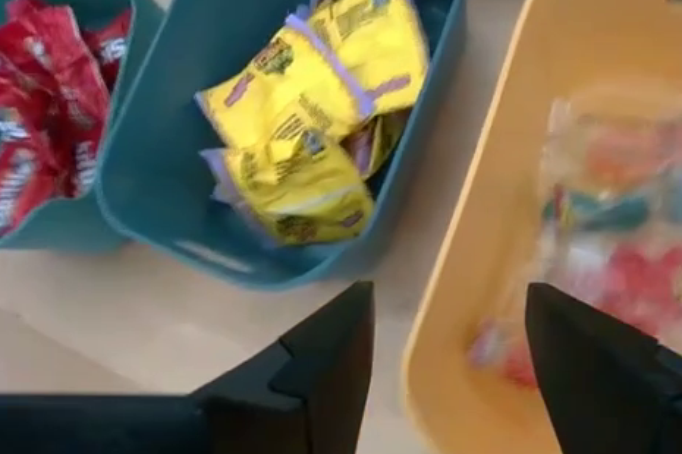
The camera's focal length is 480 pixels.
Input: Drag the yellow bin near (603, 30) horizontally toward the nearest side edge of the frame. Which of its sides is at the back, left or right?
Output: Left.
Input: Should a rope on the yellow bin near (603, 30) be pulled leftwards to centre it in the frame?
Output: Yes.
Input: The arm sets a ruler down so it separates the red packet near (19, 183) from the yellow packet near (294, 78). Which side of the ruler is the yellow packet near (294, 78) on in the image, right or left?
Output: Right.
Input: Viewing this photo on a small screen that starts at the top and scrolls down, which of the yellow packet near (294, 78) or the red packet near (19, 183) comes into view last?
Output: The red packet.
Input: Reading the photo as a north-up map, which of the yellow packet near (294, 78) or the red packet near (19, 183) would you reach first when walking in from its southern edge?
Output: The red packet.
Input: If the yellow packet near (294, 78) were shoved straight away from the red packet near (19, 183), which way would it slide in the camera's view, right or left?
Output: Right.
